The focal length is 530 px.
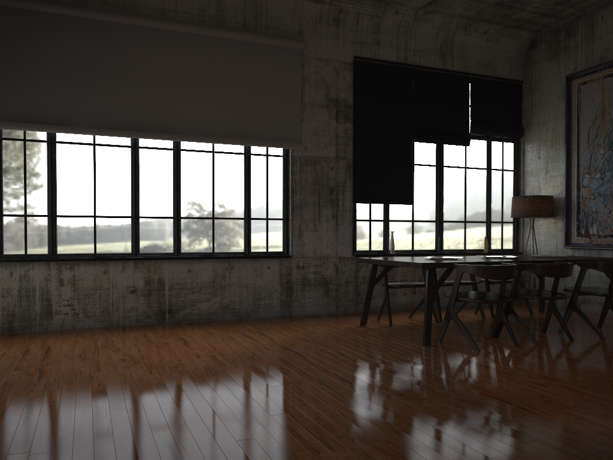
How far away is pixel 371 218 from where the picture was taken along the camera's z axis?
370 inches

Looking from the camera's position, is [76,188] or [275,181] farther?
[275,181]

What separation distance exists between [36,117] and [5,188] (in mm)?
1050

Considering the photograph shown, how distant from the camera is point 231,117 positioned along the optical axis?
8265 millimetres

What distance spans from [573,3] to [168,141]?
7.18m

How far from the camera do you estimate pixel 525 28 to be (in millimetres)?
10070

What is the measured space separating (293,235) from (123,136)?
118 inches

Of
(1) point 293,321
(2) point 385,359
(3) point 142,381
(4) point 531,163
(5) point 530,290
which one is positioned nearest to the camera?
(3) point 142,381

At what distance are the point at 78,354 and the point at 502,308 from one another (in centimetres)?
509

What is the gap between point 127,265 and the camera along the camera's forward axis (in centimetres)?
775

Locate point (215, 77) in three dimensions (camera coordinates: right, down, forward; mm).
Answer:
(-1394, -2604, 8153)

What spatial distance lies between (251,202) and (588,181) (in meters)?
5.81

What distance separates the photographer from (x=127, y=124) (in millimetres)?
7667

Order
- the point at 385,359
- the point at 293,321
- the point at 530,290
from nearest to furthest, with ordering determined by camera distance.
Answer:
the point at 385,359, the point at 530,290, the point at 293,321

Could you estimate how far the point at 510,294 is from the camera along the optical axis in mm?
6738

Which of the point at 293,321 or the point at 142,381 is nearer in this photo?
the point at 142,381

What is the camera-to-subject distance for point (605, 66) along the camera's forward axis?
894 centimetres

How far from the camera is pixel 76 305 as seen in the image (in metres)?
7.49

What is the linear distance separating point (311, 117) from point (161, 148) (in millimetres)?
2502

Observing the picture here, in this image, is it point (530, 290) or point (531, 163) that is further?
point (531, 163)

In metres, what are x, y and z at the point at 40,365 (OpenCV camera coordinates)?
(-2.72, 1.20, 5.42)

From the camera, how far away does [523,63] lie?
34.6ft

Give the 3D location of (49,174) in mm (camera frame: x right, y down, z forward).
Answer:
(-3577, -1011, 7400)
